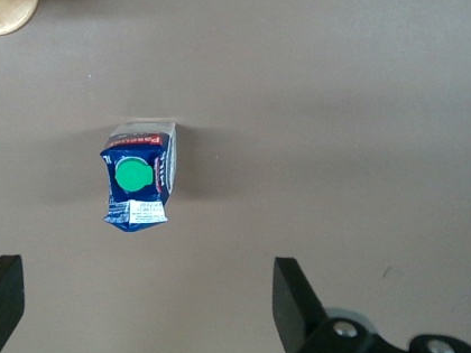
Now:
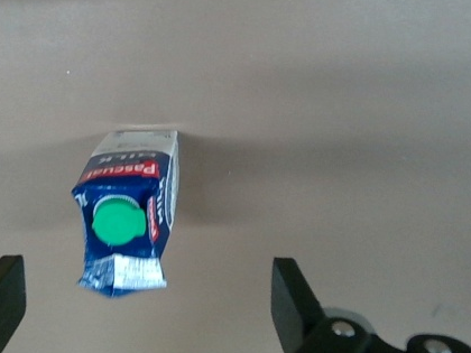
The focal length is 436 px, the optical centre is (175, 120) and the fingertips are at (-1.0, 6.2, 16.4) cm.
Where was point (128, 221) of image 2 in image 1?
[140, 174]
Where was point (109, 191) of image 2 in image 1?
[126, 153]
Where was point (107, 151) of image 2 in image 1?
[122, 132]
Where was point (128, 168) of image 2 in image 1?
[140, 139]
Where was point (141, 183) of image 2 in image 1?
[150, 148]
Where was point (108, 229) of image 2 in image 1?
[126, 180]
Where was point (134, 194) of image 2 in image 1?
[144, 156]
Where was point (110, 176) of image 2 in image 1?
[127, 144]
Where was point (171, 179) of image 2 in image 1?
[170, 155]
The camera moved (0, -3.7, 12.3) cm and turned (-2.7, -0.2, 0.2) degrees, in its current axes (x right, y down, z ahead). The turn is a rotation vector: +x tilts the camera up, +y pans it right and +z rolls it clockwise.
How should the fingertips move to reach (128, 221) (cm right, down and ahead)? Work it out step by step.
Same point in image 1: (140, 174)
Lens distortion: small
With the camera's turn undone = (140, 174) rotated by (2.7, 0.2, -0.2) degrees = (142, 153)
Shift in y = 153 - 221 = -68 px
Pixels from centre = 153 - 120 = 33 px
Depth = (focal length * move down - pixels from centre * move ahead) / shift = (436 * (-3.7) - 33 * 12.3) / (-68) = (-1613.2 - 405.9) / (-68) = -2019.1 / (-68) = 29.7 cm
Right of the camera = (x - centre x) * depth / focal length = (128 - 175) * 29.7 / 436 = -3.2 cm
Down from the camera = (y - centre y) * depth / focal length = (221 - 120) * 29.7 / 436 = 6.9 cm
From the fingertips = (right, down, depth) - fingertips = (-3.2, 6.9, 29.7) - (-1.0, 6.2, 16.4) = (-2.2, 0.7, 13.3) cm
Would closing now pinch that exact spot? no
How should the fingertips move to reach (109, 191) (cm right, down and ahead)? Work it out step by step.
Same point in image 1: (126, 153)
Lens distortion: small
With the camera's turn undone = (126, 153) rotated by (2.7, 0.2, -0.2) degrees = (128, 133)
Shift in y = 133 - 191 = -58 px
Pixels from centre = 133 - 120 = 13 px
Depth = (focal length * move down - pixels from centre * move ahead) / shift = (436 * (-3.7) - 13 * 12.3) / (-58) = (-1613.2 - 159.9) / (-58) = -1773.1 / (-58) = 30.6 cm
Right of the camera = (x - centre x) * depth / focal length = (109 - 175) * 30.6 / 436 = -4.6 cm
Down from the camera = (y - centre y) * depth / focal length = (191 - 120) * 30.6 / 436 = 5.0 cm
From the fingertips = (right, down, depth) - fingertips = (-4.6, 5.0, 30.6) - (-1.0, 6.2, 16.4) = (-3.6, -1.2, 14.2) cm
Would closing now pinch that exact spot? no
